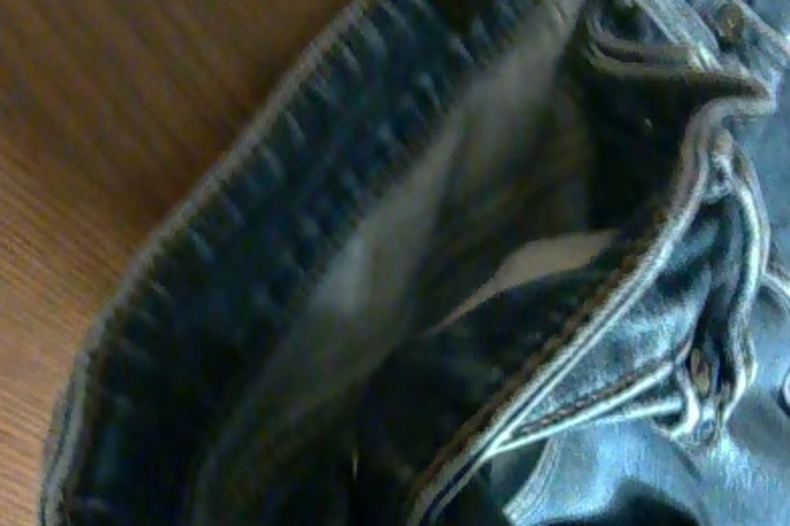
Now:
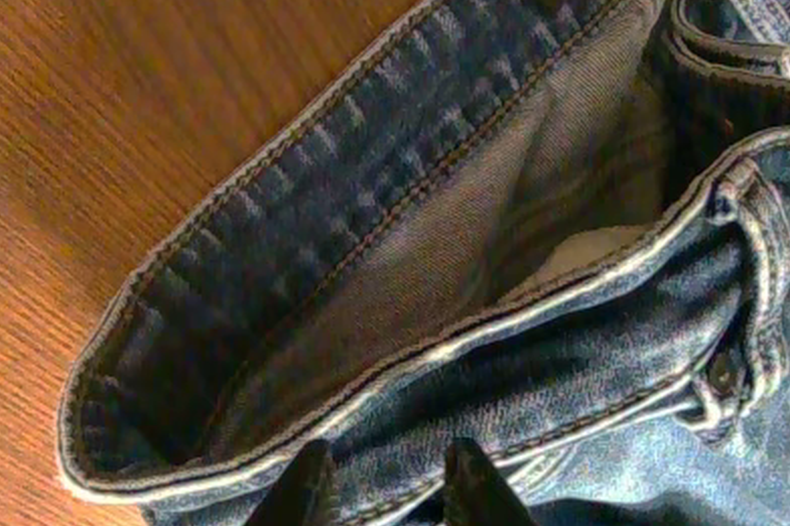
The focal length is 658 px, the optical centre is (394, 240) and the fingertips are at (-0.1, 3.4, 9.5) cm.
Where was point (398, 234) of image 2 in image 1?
[339, 265]
